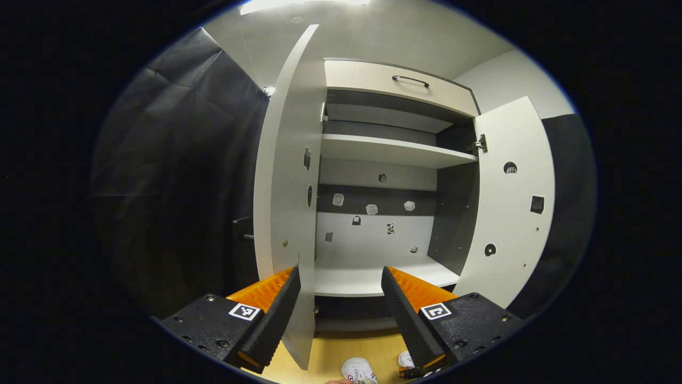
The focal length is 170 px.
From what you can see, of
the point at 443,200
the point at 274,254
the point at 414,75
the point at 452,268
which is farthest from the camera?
the point at 443,200

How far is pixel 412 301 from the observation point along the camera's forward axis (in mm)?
76

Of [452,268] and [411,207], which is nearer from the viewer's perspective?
[452,268]

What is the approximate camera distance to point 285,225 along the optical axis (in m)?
0.140

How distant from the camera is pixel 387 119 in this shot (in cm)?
57.3

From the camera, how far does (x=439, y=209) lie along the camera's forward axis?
0.601 meters

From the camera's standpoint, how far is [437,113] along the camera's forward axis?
417 millimetres

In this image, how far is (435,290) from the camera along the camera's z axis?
0.083m

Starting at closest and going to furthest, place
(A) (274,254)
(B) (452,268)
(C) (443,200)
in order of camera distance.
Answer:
(A) (274,254), (B) (452,268), (C) (443,200)

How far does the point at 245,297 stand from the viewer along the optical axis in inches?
2.97

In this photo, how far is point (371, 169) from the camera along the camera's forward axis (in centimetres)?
63.6

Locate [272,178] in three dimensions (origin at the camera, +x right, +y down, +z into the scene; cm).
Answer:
(-4.5, -1.1, 10.5)

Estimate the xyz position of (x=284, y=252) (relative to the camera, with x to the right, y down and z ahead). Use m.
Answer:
(-0.050, 0.059, 0.138)

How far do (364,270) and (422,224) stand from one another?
0.318 metres

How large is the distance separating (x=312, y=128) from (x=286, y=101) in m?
0.133

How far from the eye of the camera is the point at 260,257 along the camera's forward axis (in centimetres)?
10.7

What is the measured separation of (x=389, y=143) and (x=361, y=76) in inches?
9.30

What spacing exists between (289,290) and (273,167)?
9.6cm

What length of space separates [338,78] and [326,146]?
22.6 cm

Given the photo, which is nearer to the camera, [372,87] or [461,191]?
[372,87]

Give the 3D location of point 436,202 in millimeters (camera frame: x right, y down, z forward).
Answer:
(402, 40, 631)

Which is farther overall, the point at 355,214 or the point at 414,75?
the point at 355,214

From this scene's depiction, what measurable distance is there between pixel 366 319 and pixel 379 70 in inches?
35.61
